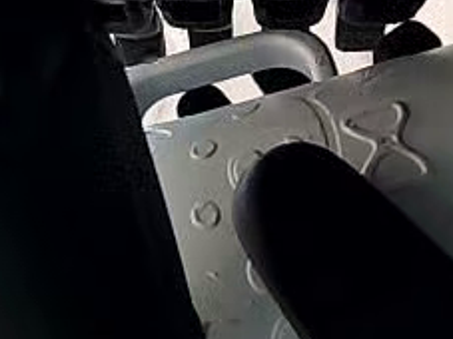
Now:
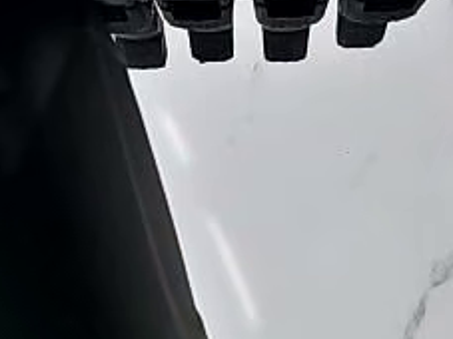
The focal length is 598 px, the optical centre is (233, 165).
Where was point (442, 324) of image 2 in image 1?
out of view
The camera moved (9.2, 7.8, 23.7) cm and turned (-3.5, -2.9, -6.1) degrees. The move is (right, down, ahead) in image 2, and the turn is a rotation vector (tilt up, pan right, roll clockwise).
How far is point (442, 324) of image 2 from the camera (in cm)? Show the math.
Match in image 1: out of view, so can't triangulate
Estimated depth ≈ 47.4 cm
